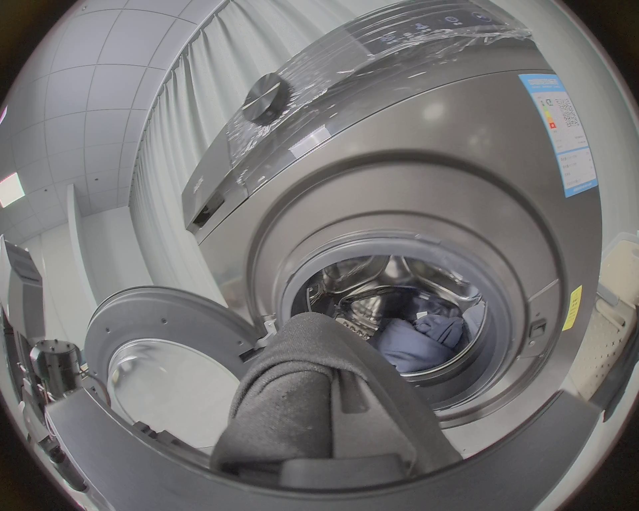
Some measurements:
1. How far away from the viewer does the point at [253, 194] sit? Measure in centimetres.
19.5 cm
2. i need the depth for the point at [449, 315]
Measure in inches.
16.0 in
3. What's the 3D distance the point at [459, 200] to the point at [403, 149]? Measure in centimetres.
6.2 cm
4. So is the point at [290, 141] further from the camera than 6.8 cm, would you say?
Yep
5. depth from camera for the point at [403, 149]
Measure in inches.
4.6 in
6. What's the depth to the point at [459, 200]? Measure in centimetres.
11.4 cm
